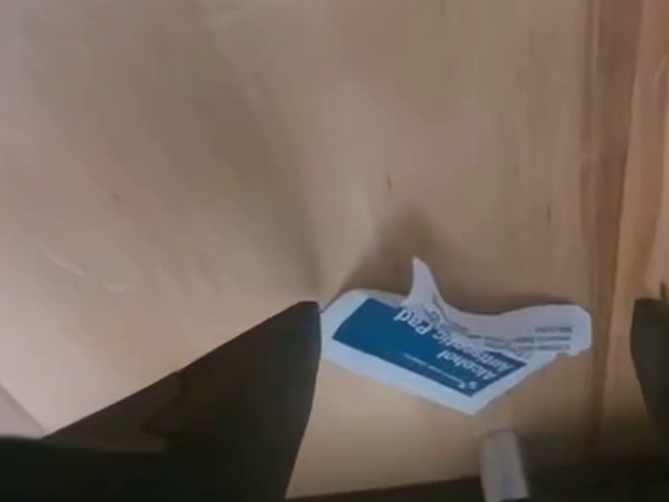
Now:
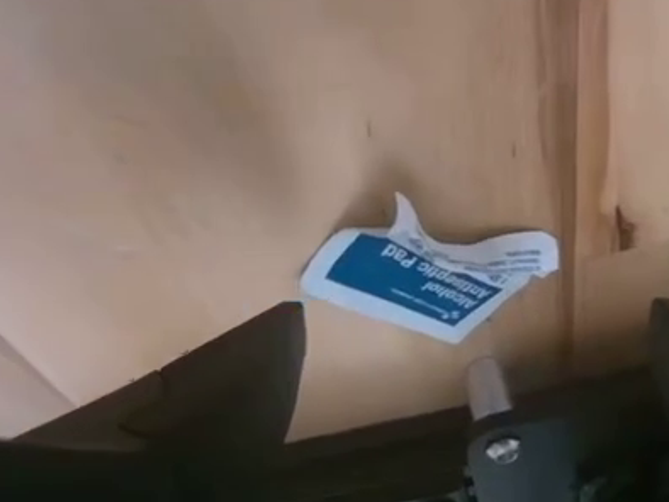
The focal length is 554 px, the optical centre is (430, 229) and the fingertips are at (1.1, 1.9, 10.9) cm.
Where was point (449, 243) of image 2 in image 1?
[469, 312]
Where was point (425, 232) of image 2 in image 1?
[444, 300]
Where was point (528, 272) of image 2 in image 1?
[557, 350]
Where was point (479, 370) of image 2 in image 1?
[495, 444]
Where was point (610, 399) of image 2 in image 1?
[639, 496]
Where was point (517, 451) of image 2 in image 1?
out of view
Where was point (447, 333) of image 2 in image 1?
[462, 403]
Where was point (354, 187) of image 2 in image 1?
[367, 243]
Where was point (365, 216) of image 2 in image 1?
[378, 277]
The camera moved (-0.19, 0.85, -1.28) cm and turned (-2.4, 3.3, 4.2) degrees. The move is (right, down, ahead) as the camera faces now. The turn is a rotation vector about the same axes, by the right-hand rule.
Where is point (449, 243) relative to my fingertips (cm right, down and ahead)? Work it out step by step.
Same point in image 1: (469, 312)
Lens distortion: small
Corrected for the turn = (469, 312) rotated by (2.4, -3.3, -4.2) degrees = (442, 286)
Parallax in y = 286 − 243 = 43 px
Pixels from centre = 286 − 229 = 57 px
Depth = (focal length × move down − pixels from centre × move ahead) / parallax = (554 × 0.85 − 57 × (-1.28)) / 43 = (470.9 − (-72.96)) / 43 = 543.86 / 43 = 12.6 cm
Right of the camera = (x − centre x) × depth / focal length = (449 − 430) × 12.6 / 554 = 0.4 cm
Down from the camera = (y − centre y) × depth / focal length = (243 − 229) × 12.6 / 554 = 0.3 cm
Offset = (right, down, depth) − fingertips = (0.4, 0.3, 12.6) − (1.1, 1.9, 10.9) = (-0.7, -1.6, 1.7) cm
Between the fingers? no
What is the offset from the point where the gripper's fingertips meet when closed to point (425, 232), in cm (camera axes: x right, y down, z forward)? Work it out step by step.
Same point in image 1: (444, 300)
Lens distortion: small
Corrected for the turn = (444, 300) rotated by (2.4, -3.3, -4.2) degrees = (416, 276)
Parallax in y = 276 − 232 = 44 px
Pixels from centre = 276 − 229 = 47 px
Depth = (focal length × move down − pixels from centre × move ahead) / parallax = (554 × 0.85 − 47 × (-1.28)) / 44 = (470.9 − (-60.16)) / 44 = 531.06 / 44 = 12.1 cm
Right of the camera = (x − centre x) × depth / focal length = (425 − 430) × 12.1 / 554 = -0.1 cm
Down from the camera = (y − centre y) × depth / focal length = (232 − 229) × 12.1 / 554 = 0.1 cm
Offset = (right, down, depth) − fingertips = (-0.1, 0.1, 12.1) − (1.1, 1.9, 10.9) = (-1.2, -1.8, 1.2) cm
Between the fingers? no
